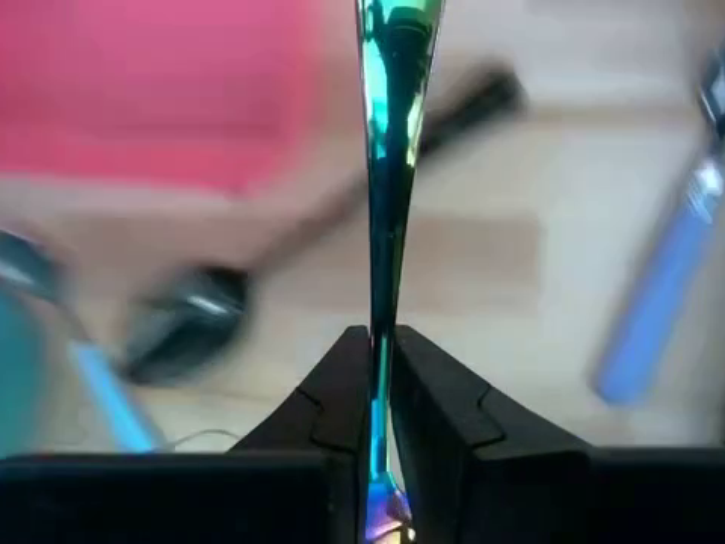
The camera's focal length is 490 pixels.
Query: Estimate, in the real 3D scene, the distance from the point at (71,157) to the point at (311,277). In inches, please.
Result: ~4.7 in
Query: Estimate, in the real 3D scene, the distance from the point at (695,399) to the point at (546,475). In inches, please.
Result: ~8.5 in
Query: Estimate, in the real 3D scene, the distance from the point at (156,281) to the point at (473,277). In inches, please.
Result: ~5.7 in
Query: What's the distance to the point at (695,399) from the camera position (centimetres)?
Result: ~21.5 cm
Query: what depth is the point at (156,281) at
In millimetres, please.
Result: ~228 mm
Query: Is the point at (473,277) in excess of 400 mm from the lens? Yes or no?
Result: no
